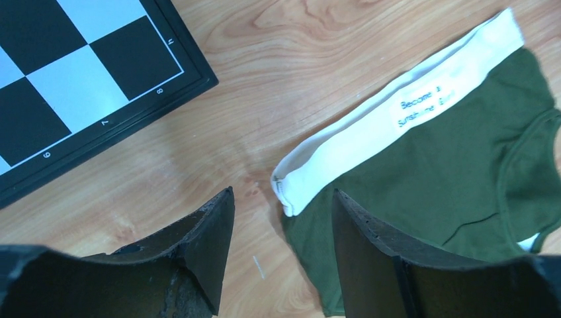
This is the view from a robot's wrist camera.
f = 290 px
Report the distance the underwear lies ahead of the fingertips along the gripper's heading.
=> 0.083 m more.
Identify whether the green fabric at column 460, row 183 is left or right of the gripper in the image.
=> Right, no doubt.
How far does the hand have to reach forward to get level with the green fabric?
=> The green fabric is 0.070 m ahead.
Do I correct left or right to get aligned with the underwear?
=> Right.
